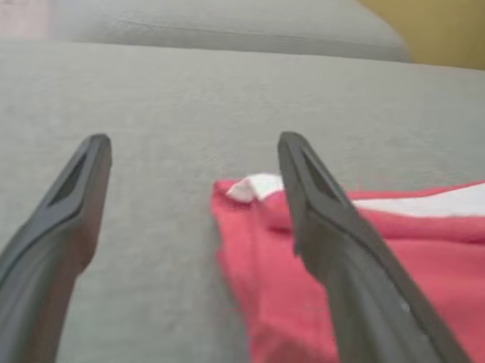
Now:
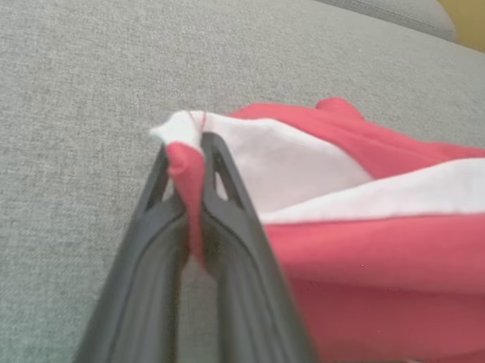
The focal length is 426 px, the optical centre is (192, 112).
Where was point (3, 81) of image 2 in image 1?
out of view
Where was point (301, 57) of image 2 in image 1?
[230, 131]
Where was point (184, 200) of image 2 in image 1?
moved
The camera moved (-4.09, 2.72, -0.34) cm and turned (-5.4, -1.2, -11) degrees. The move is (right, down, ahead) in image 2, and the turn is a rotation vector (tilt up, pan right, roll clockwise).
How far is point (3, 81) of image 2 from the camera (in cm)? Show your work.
Match in image 1: out of view, so can't triangulate
Depth ≈ 17.5 cm
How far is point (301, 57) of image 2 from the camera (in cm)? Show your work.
Match in image 1: (230, 131)
Lens distortion: small
Without the rotation = (230, 131) rotated by (5.4, 1.2, 11) degrees = (238, 99)
Parallax in x = 238 - 301 = -63 px
Pixels from centre = 238 - 192 = 46 px
Depth = (focal length × move right - pixels from centre × move ahead) / parallax = (426 × (-4.09) - 46 × (-0.34)) / (-63) = (-1742.34 - (-15.64)) / (-63) = -1726.7 / (-63) = 27.4 cm
